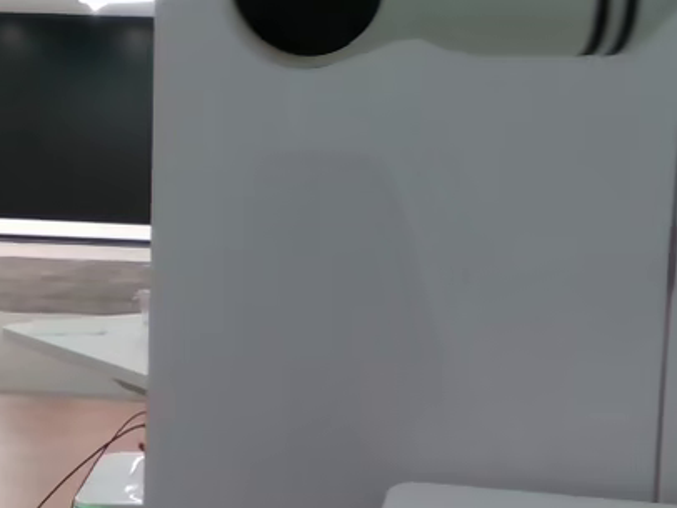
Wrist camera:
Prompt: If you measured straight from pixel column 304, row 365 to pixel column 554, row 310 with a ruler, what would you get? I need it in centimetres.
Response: 18.0 cm.

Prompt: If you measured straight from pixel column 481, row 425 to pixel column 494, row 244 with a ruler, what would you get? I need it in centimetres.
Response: 12.8 cm.

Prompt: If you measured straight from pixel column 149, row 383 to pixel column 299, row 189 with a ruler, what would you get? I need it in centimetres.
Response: 18.1 cm.

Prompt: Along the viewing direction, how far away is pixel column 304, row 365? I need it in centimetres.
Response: 72.2 cm.

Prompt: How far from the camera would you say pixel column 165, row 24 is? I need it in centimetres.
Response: 71.0 cm.

